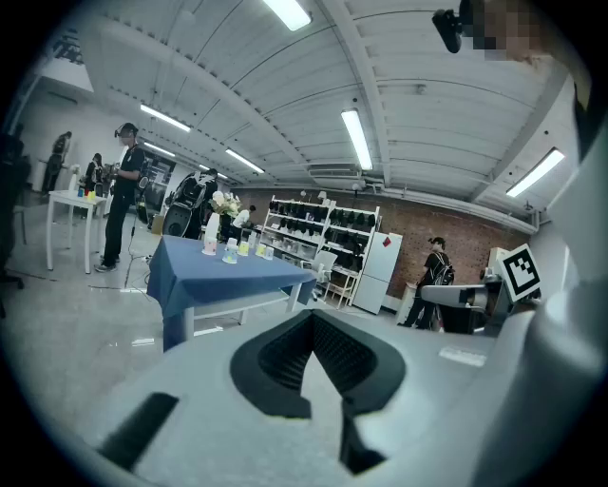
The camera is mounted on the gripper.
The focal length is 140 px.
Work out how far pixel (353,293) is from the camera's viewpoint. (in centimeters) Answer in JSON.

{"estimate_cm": 260.2}

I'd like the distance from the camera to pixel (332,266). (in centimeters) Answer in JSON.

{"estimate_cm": 266.4}

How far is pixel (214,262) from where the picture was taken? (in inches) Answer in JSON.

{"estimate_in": 22.6}

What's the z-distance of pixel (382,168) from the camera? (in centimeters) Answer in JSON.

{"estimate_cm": 273.4}

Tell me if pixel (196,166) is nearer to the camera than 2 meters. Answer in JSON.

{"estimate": false}

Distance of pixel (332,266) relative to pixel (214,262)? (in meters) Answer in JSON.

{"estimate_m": 2.296}

